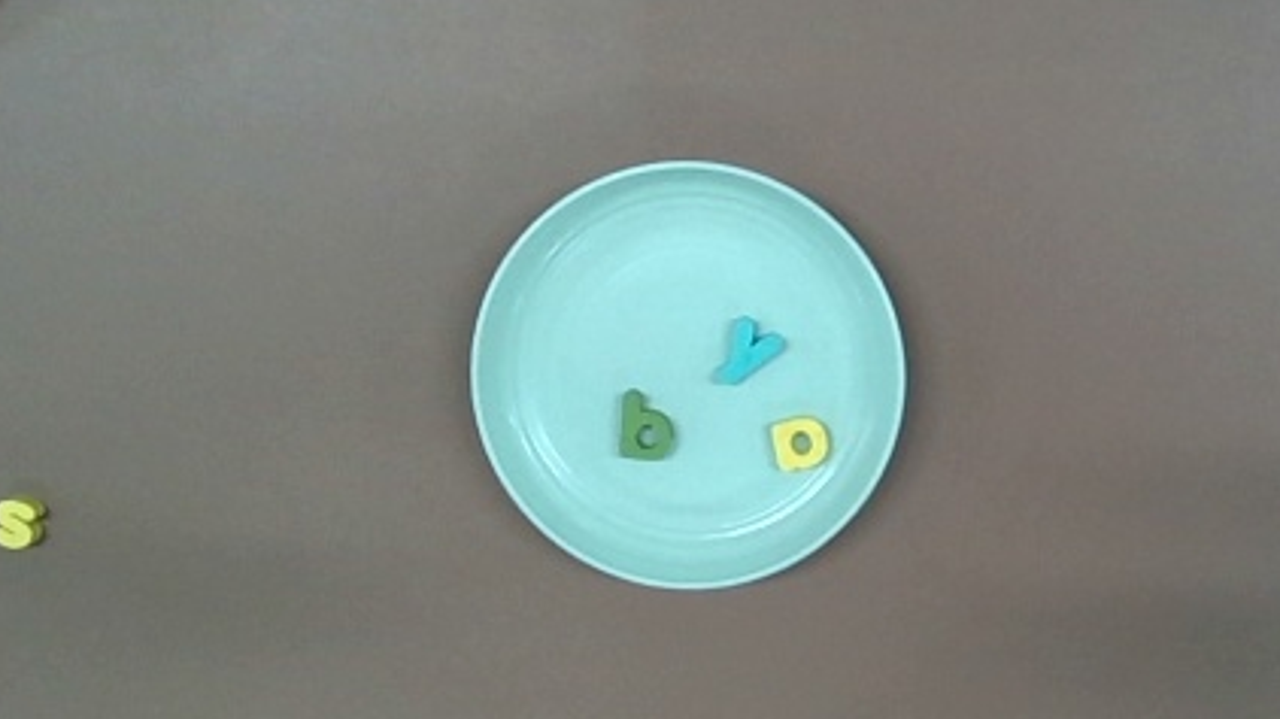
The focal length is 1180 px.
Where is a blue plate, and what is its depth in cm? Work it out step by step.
Location: (683, 341)
Opposite edges: (474, 374), (905, 374)
Apparent span = 905 − 474 = 431 px
Real span ≈ 19.8 cm
Depth = focal length × real span ÷ apparent span = 1180 × 19.8 ÷ 431 = 54.2 cm
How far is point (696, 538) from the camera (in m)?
0.565
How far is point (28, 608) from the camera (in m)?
0.583
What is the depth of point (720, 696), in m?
0.587
